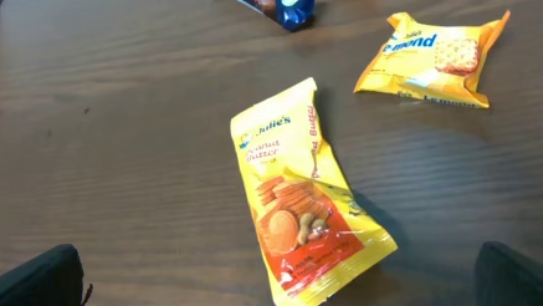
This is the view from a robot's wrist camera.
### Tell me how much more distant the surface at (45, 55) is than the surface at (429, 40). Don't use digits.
twenty centimetres

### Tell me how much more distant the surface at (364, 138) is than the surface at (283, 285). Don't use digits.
four centimetres

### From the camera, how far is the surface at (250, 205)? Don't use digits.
twenty-four centimetres

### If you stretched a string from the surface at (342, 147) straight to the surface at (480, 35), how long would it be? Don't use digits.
ten centimetres

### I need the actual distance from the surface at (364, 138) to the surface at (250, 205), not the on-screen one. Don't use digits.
eight centimetres

